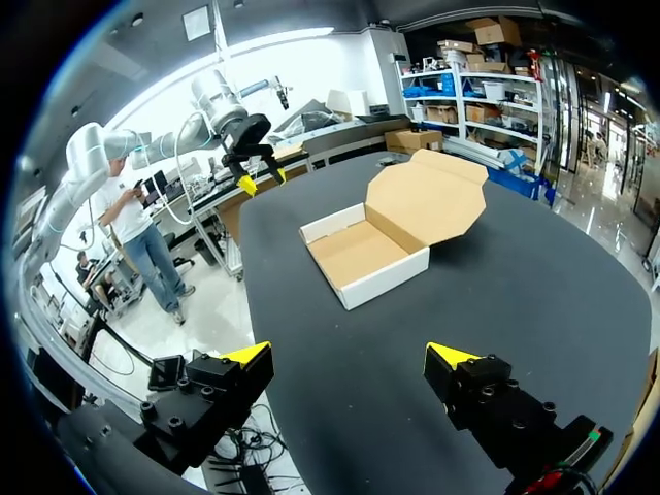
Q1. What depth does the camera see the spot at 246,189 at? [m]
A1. 0.364 m

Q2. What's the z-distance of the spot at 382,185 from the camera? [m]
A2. 0.431 m

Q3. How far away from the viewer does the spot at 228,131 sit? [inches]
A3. 13.6 in

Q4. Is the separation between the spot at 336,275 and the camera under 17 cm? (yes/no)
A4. no

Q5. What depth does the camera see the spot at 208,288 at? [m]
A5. 1.701 m

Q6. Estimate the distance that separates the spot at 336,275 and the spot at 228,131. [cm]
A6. 37.9 cm

